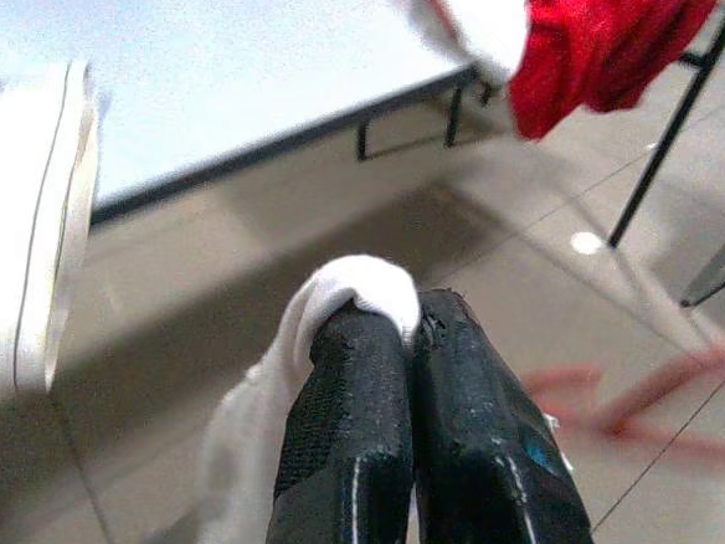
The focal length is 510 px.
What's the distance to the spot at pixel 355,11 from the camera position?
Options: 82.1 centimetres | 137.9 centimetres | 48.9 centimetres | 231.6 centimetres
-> 48.9 centimetres
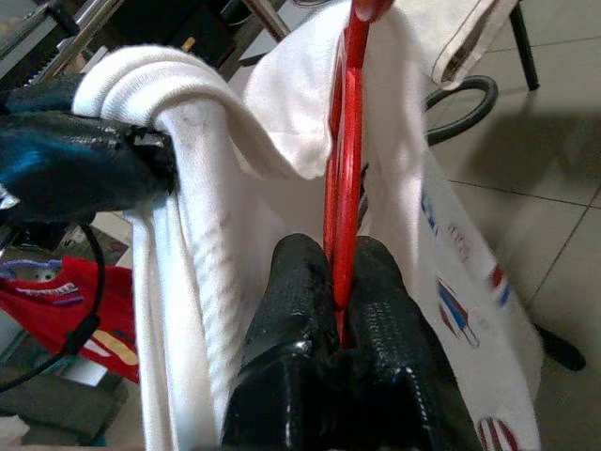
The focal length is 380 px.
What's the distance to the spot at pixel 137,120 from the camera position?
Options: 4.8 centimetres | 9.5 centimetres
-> 9.5 centimetres
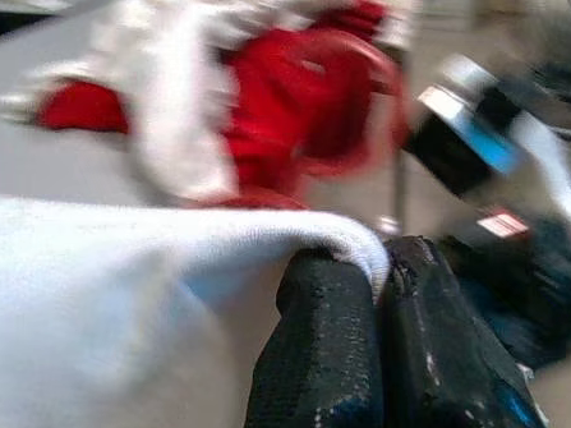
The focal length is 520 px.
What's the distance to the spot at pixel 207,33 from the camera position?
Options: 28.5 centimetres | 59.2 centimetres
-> 59.2 centimetres
